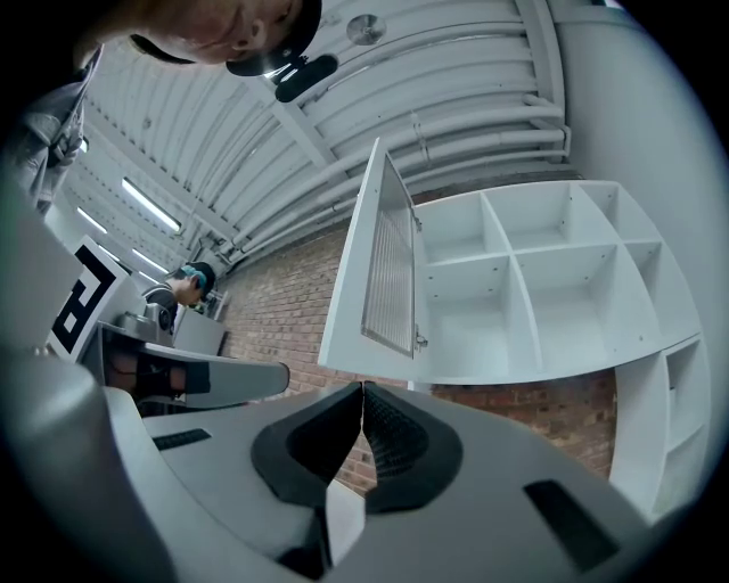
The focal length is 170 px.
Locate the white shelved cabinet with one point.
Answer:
[547, 286]

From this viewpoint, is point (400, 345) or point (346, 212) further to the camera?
point (346, 212)

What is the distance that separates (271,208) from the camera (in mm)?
1417

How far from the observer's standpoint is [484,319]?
55.1 centimetres

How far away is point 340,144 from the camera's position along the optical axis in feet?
3.925

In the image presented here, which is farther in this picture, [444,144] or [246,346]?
[246,346]

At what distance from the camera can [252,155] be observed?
4.128 ft

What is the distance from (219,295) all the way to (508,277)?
301.8 cm

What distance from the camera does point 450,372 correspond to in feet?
1.744

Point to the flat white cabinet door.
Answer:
[382,268]

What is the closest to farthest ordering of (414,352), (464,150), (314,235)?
(414,352) < (464,150) < (314,235)

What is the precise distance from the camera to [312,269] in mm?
1357

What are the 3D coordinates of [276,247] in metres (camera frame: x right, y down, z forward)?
(-1.129, -0.628, 2.025)

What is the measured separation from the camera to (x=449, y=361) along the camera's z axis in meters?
0.551

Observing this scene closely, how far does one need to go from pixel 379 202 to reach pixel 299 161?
1644 mm

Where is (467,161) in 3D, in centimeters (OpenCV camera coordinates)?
(69.3, -91.2, 87.8)

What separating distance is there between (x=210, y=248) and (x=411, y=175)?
3.174m

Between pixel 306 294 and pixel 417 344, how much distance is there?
1018 millimetres

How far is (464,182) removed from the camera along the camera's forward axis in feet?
3.369
